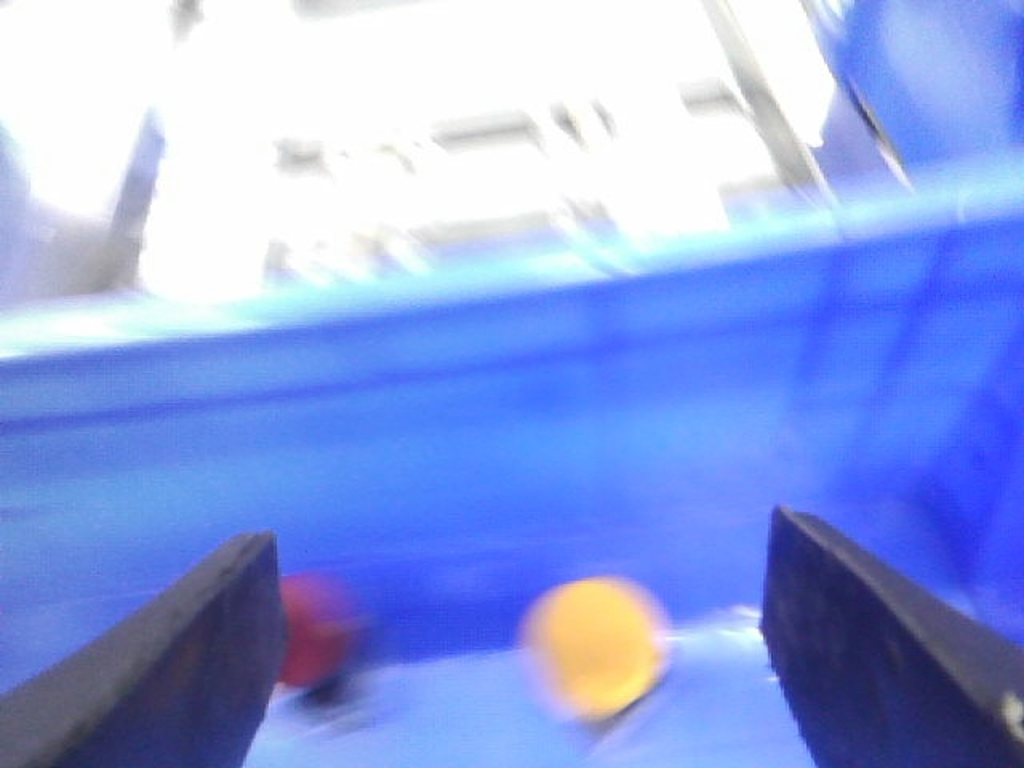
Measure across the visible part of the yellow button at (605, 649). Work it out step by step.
True size ≈ 3.8 cm
Edge pixels: (563, 586), (637, 697)
Apparent size = √((637 - 563)² + (697 - 586)²) = 133 px
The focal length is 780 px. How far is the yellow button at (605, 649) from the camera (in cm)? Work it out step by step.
Distance = focal length · true size / apparent size = 780 · 3.8 / 133 = 22.3 cm
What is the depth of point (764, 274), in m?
0.22
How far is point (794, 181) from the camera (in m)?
0.47
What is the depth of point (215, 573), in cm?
9.8
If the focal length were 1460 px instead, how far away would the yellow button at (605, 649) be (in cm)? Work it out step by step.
Distance = focal length · true size / apparent size = 1460 · 3.8 / 133 = 41.7 cm
